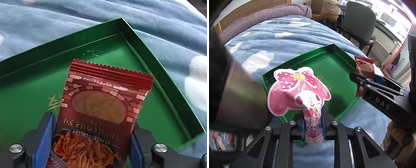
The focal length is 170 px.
> Camera distance of the red snack packet at x=96, y=130 (mm)? Roughly is fine.
102
> Estimate how far from the lens the surface at x=192, y=28 is. In mm, please. Roughly is fine.
289
> Next, the distance between the red snack packet at x=96, y=130 and the surface at x=79, y=48. In mm, please. Roughly is fine.
207
> the surface at x=79, y=48 vs the surface at x=137, y=138, which is further away
surface at x=79, y=48
> How far is the surface at x=117, y=100 from me, looking through this camera (mm)? Roughly is fine.
102
> Estimate the depth separation of the surface at x=53, y=96 relative to the surface at x=131, y=128. In mm, please. Roughly is fine.
143
> Tell me the distance from the viewpoint to the surface at x=102, y=55. In mm, please. Roughly is fine.
274
